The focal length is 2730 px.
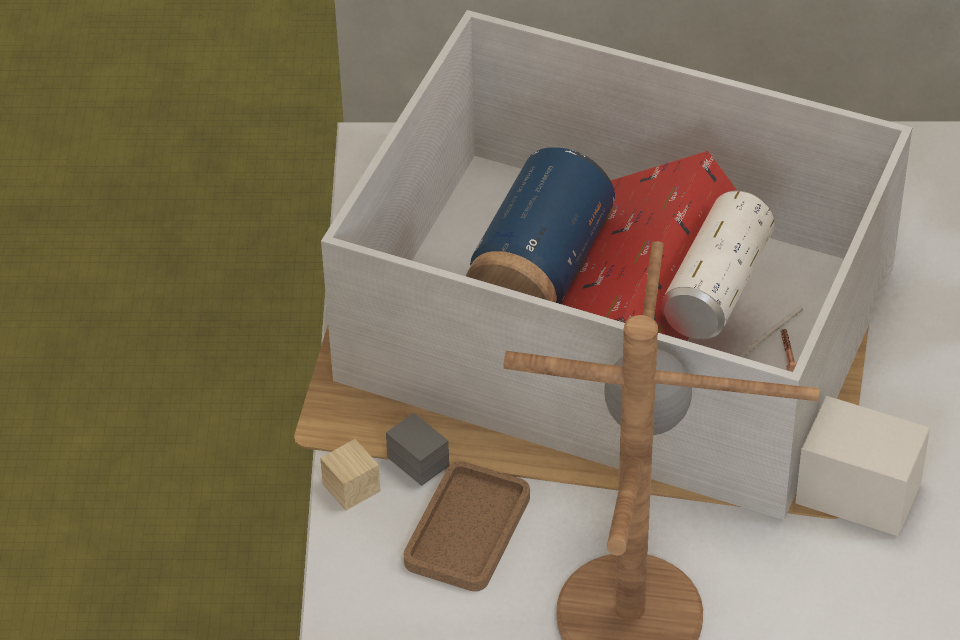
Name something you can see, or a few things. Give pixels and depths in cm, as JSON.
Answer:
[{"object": "can", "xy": [718, 265], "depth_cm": 215.4}, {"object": "box", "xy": [862, 465], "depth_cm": 214.0}]

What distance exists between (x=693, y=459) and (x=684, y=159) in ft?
0.86

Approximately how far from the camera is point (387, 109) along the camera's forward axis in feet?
8.93

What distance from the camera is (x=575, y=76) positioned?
235.8 centimetres

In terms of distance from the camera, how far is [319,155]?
3822 mm

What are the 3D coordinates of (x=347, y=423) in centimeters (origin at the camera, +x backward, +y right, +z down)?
(-227.1, -11.0, 8.6)

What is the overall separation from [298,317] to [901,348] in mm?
1427

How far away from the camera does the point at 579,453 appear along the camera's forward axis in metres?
2.24

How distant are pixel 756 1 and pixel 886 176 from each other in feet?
1.45

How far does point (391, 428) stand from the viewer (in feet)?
7.30

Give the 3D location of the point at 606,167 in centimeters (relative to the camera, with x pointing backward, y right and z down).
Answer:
(-242.3, 11.2, -13.6)

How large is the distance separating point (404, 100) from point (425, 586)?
0.70 m

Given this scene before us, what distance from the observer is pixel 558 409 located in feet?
7.25

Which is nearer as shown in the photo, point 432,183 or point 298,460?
point 432,183

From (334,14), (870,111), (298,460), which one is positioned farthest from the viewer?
(334,14)

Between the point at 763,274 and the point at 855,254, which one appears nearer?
the point at 855,254

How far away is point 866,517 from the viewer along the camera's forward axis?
2.18 m

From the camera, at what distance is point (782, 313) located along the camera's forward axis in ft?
7.68
